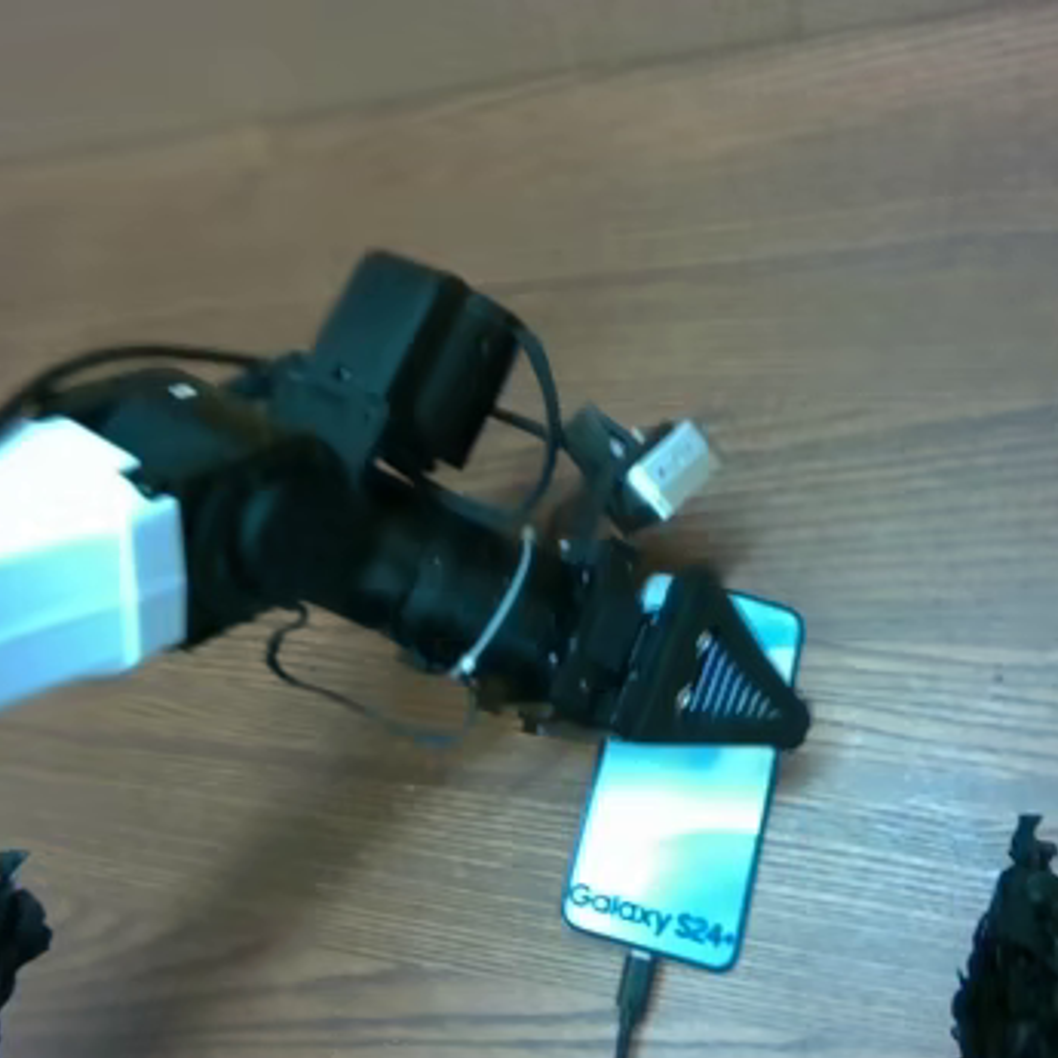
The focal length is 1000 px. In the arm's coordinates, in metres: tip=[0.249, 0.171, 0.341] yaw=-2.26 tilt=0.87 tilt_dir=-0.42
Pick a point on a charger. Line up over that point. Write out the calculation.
Charger: at (627, 998)
Going straight down, the gripper lands at: (766, 956)
Offset right in the picture ≈ -0.058 m
Offset up in the picture ≈ -0.016 m
Picture right, in the arm's axes = (cos(yaw), sin(yaw)) = (cos(-2.26), sin(-2.26)) = (-0.636, -0.772)
Picture up, in the arm's axes = (-sin(yaw), cos(yaw)) = (0.772, -0.636)
Move = offset right * picture right + offset up * picture up = -0.058 * (-0.636, -0.772) + (-0.016) * (0.772, -0.636) = (0.025, 0.055) m
Target = tip + move = (0.249, 0.171) + (0.025, 0.055) = (0.274, 0.226) m
Length of the move = sqrt(0.025^2 + 0.055^2) = 0.060 m
Lined up before the move (within 0.02 m)? 0.060 >= 0.02, so no
